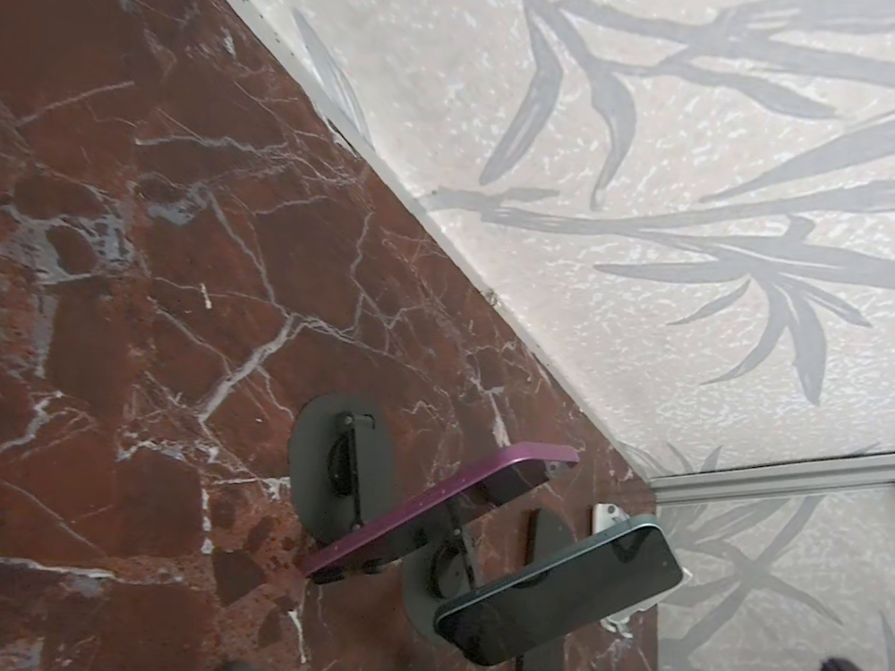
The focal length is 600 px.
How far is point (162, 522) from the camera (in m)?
0.263
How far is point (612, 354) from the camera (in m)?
0.683
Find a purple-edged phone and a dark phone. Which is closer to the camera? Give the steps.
Purple-edged phone: at (500, 478), depth: about 28.2 cm
Dark phone: at (620, 567), depth: about 35.7 cm
Compare the depths: 28.2 < 35.7
Closer: purple-edged phone
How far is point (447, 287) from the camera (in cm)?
49.5
